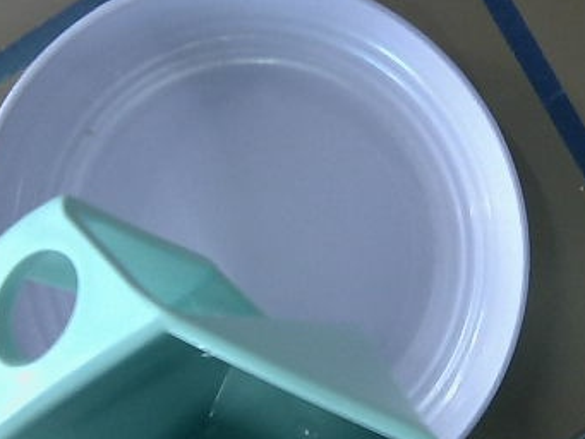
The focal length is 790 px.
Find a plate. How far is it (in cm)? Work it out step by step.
Position in the image: (258, 115)
Endpoints: (7, 98), (528, 262)
Size in the image = √((528 − 7)² + (262 − 98)²) = 546 px
Physical size ≈ 19.7 cm
Distance from the camera = focal length × physical size / size in the image = 790 × 19.7 / 546 = 28.5 cm
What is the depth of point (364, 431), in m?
0.234
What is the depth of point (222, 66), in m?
0.293
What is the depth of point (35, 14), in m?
0.296
